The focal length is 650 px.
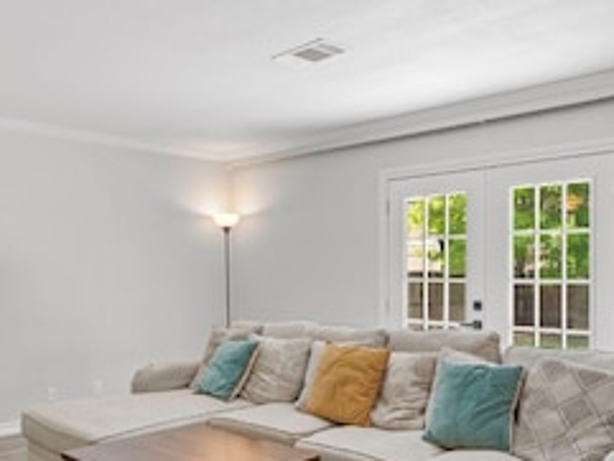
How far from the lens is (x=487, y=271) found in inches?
176

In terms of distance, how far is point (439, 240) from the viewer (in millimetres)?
4812

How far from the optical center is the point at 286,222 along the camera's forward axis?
5937 mm

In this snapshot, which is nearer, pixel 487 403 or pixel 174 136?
pixel 487 403

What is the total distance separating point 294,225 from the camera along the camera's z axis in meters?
5.86

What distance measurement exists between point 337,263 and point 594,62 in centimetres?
257

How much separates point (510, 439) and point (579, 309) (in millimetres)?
1655

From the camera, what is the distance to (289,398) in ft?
12.1

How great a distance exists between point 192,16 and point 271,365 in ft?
6.47

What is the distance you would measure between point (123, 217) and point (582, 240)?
371cm

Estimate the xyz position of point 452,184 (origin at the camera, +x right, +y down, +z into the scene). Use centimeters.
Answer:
(107, -32, 474)

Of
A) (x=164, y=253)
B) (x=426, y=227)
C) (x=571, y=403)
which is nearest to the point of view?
(x=571, y=403)

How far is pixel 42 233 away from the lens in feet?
16.9

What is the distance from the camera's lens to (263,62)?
147 inches

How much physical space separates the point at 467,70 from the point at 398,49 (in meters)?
0.56

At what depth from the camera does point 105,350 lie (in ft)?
18.0

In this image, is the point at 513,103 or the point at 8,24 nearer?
the point at 8,24

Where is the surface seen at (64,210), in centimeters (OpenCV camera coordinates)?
(-196, -15, 531)

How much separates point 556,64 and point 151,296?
3.82m

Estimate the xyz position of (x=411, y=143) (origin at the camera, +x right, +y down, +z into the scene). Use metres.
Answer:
(0.82, -0.65, 5.05)

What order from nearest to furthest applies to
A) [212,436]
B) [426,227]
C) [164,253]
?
[212,436]
[426,227]
[164,253]

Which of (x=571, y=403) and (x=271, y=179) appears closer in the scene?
(x=571, y=403)

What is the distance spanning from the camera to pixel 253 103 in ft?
15.0
